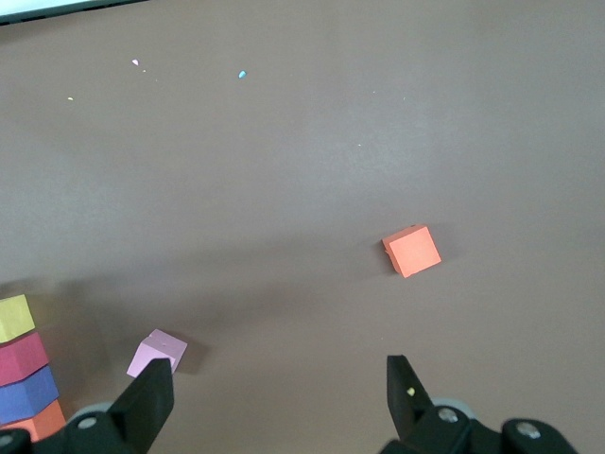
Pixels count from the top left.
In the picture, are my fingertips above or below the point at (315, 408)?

above

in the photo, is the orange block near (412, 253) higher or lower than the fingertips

higher

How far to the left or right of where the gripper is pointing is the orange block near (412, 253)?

right: 176 mm

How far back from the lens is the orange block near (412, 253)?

approximately 549 mm

